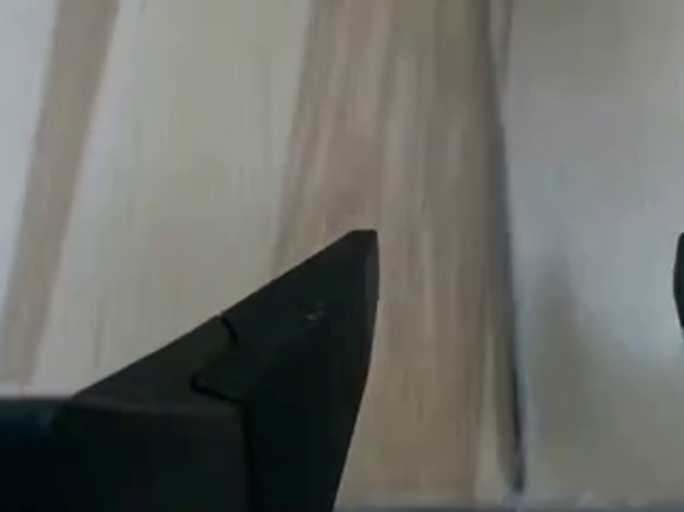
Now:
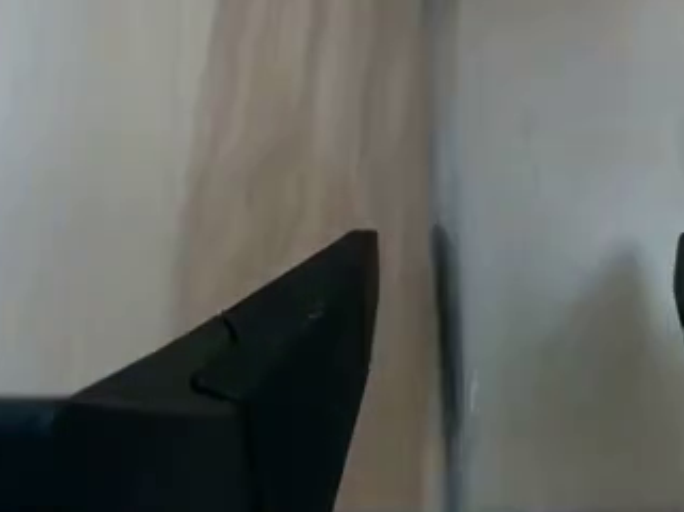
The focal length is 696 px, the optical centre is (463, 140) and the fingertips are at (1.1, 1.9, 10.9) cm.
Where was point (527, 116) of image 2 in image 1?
[565, 156]
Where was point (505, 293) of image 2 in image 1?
[549, 309]
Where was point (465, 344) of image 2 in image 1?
[515, 353]
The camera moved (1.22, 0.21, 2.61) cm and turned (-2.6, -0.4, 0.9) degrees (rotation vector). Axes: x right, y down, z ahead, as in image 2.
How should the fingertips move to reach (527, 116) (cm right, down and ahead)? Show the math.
Same point in image 1: (565, 156)
Lens distortion: small
With the camera's turn undone = (565, 156) rotated by (2.6, 0.4, -0.9) degrees = (570, 123)
Parallax in x = 570 - 527 = 43 px
Pixels from centre = 570 - 463 = 107 px
Depth = (focal length * move right - pixels from centre * move ahead) / parallax = (696 * 1.22 - 107 * 2.61) / 43 = (849.12 - 279.27) / 43 = 569.85 / 43 = 13.3 cm
Right of the camera = (x - centre x) * depth / focal length = (527 - 463) * 13.3 / 696 = 1.2 cm
Down from the camera = (y - centre y) * depth / focal length = (116 - 140) * 13.3 / 696 = -0.5 cm
Offset = (right, down, depth) - fingertips = (1.2, -0.5, 13.3) - (1.1, 1.9, 10.9) = (0.1, -2.4, 2.4) cm
Between the fingers? no
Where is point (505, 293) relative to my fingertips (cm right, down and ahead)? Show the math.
Same point in image 1: (549, 309)
Lens distortion: small
With the camera's turn undone = (549, 309) rotated by (2.6, 0.4, -0.9) degrees = (555, 275)
Parallax in x = 555 - 505 = 50 px
Pixels from centre = 555 - 463 = 92 px
Depth = (focal length * move right - pixels from centre * move ahead) / parallax = (696 * 1.22 - 92 * 2.61) / 50 = (849.12 - 240.12) / 50 = 609 / 50 = 12.2 cm
Right of the camera = (x - centre x) * depth / focal length = (505 - 463) * 12.2 / 696 = 0.7 cm
Down from the camera = (y - centre y) * depth / focal length = (293 - 140) * 12.2 / 696 = 2.7 cm
Offset = (right, down, depth) - fingertips = (0.7, 2.7, 12.2) - (1.1, 1.9, 10.9) = (-0.4, 0.8, 1.3) cm
Between the fingers? maybe
